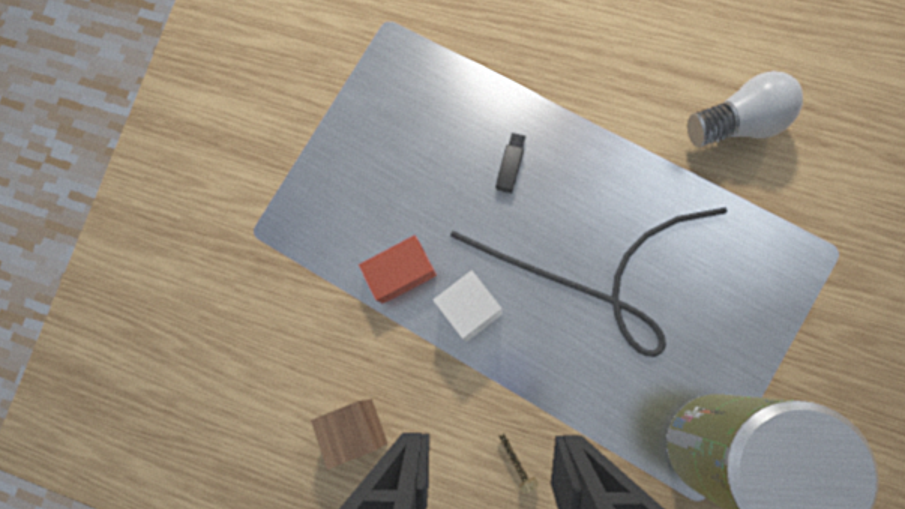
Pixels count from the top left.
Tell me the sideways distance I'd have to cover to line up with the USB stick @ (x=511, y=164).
That's 35mm right.
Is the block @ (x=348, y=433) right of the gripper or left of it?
Should be left.
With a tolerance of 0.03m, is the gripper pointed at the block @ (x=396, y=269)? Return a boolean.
false
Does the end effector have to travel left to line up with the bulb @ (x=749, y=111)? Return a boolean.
false
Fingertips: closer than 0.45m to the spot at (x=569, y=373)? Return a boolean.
true
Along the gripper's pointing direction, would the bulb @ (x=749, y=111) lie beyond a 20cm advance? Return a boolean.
true
